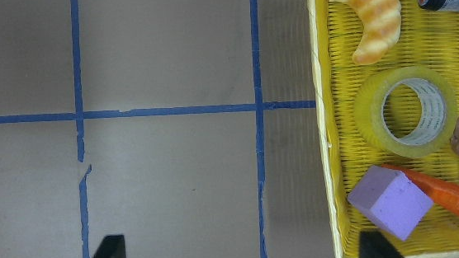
Prompt: Is the tape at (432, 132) located at the right of the gripper, in this picture? (Y/N)
Response: Y

Prompt: The tape: still ahead of the fingertips after they advance 24 cm in the direction they face? (Y/N)
Response: Y

